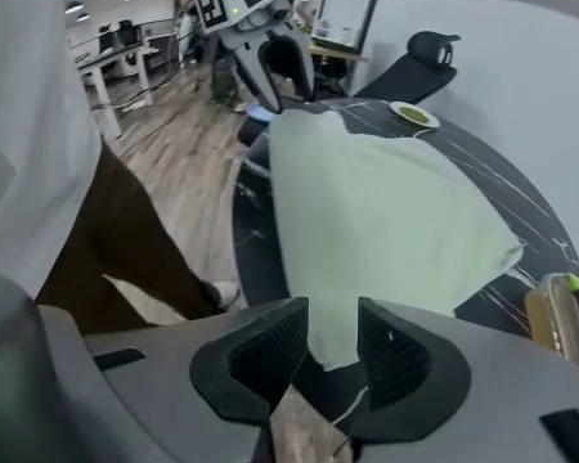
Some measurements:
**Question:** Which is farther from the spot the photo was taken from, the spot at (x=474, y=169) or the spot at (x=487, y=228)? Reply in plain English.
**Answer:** Looking at the spot at (x=474, y=169) and the spot at (x=487, y=228), the one further back is the spot at (x=474, y=169).

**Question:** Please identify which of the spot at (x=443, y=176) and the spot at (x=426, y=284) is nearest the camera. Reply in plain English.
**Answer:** Comparing how far the spot at (x=443, y=176) and the spot at (x=426, y=284) are from the camera, the nearer is the spot at (x=426, y=284).

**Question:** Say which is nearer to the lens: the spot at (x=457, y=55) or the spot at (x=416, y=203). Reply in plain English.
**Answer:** Looking at the spot at (x=457, y=55) and the spot at (x=416, y=203), the camera sits closer to the spot at (x=416, y=203).

